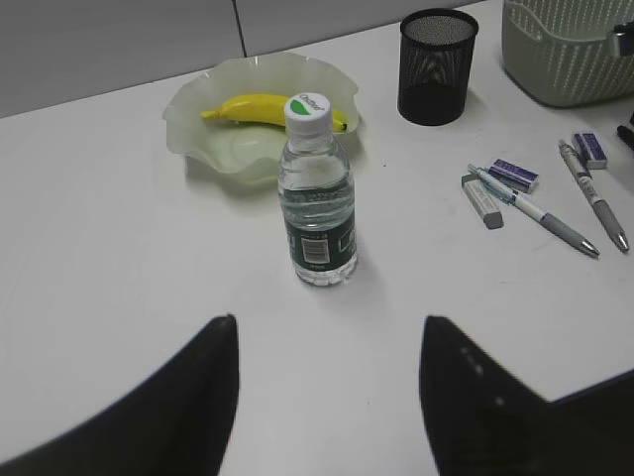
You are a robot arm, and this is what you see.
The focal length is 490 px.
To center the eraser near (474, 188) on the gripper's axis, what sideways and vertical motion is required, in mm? The gripper should go 150 mm right and 71 mm down.
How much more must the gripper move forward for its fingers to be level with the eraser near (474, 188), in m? 0.364 m from the fingertips.
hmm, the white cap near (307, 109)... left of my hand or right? Left, that's it.
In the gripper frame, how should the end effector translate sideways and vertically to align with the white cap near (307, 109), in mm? Move 11 mm left and 29 mm up.
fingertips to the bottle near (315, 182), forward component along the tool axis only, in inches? 8.8 in along the approach axis.
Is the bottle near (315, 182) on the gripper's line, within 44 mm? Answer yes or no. Yes.
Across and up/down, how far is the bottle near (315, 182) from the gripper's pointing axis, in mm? Shift 6 mm left and 22 mm down.
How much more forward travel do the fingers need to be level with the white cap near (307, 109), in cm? Approx. 21.8 cm.
